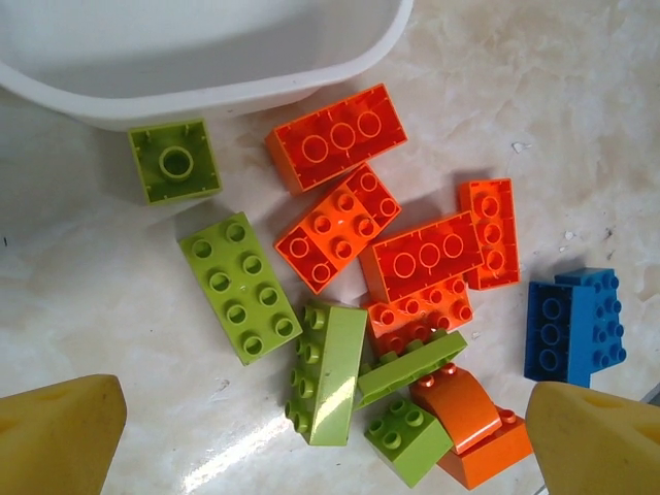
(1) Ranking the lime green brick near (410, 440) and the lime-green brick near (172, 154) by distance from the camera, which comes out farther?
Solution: The lime green brick is deeper.
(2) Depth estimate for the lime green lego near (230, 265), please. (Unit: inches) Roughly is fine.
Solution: That's 7 in.
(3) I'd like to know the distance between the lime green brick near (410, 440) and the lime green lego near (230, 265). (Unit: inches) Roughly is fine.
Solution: ~5 in
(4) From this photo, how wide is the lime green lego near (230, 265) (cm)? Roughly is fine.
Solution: Maybe 3 cm.
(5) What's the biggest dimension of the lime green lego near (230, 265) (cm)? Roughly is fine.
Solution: Looks like 6 cm.
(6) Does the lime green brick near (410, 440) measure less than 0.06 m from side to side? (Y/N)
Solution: Y.
